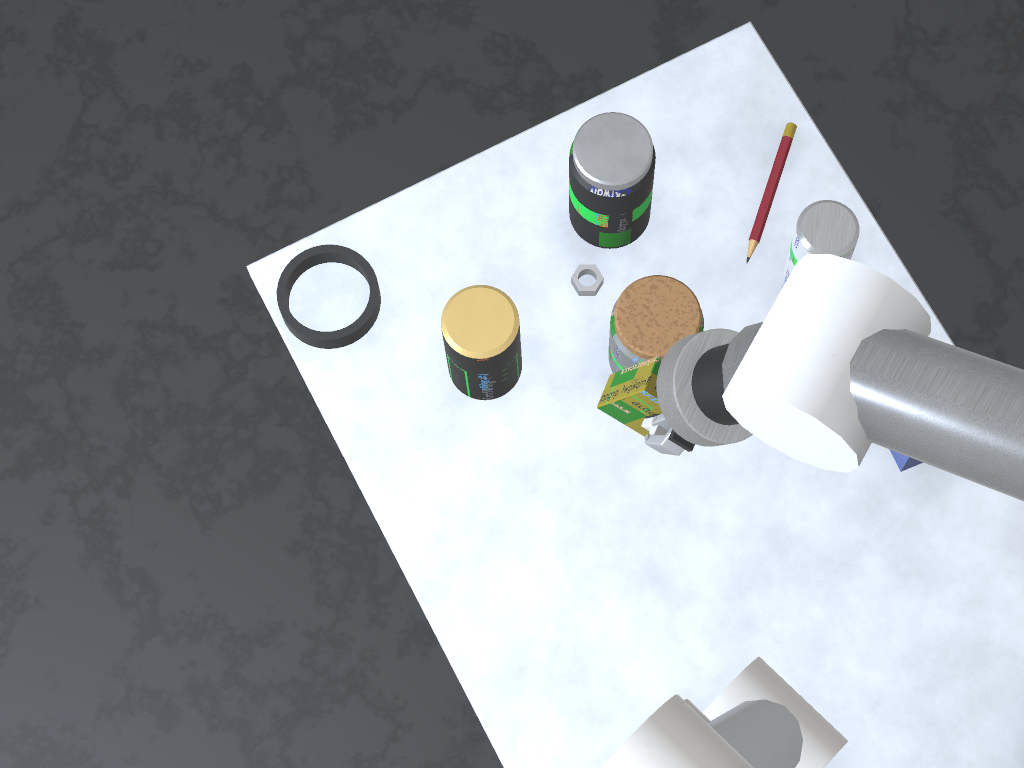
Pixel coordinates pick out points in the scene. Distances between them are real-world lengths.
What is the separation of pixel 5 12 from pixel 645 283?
5.191 ft

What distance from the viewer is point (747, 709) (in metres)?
1.433

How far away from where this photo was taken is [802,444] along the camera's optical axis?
129.5cm

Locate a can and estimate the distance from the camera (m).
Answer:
(482, 342), 1.687 m

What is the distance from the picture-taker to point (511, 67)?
2913 mm

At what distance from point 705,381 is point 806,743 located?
30.3 cm

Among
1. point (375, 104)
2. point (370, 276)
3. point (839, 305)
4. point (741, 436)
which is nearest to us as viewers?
point (839, 305)

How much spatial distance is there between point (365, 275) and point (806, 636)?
0.506 metres

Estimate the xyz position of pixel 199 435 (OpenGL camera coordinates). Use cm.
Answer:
(-42.6, -7.0, -275.0)

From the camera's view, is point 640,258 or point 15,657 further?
point 15,657

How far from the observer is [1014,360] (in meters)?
2.754

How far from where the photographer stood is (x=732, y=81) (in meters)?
1.892

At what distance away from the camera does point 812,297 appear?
50.04 inches

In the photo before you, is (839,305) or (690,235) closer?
(839,305)

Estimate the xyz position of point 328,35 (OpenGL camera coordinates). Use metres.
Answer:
(-0.267, 0.507, -2.937)

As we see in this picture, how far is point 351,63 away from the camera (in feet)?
9.585

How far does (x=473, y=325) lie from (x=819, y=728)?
44.3 cm

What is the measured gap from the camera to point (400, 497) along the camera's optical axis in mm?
1773
